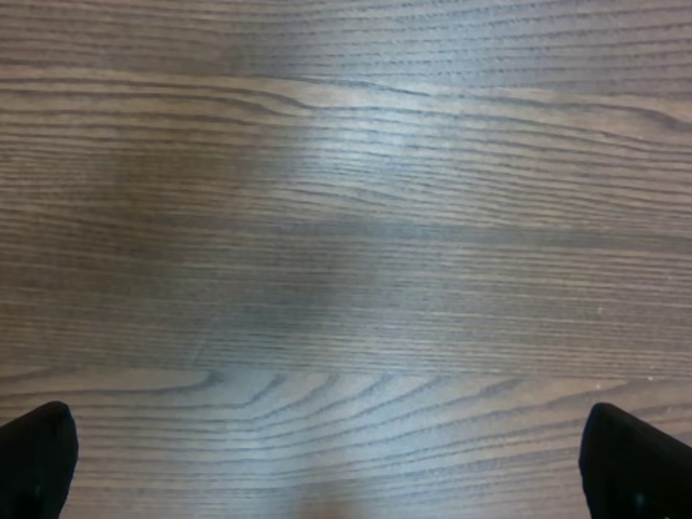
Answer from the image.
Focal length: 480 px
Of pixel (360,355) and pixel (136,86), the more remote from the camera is pixel (360,355).
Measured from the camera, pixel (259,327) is 27 cm away.
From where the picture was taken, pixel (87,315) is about 26 cm away.
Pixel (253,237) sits 26 cm from the camera.
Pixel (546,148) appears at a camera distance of 26 cm.
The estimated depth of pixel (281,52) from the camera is 24 cm.
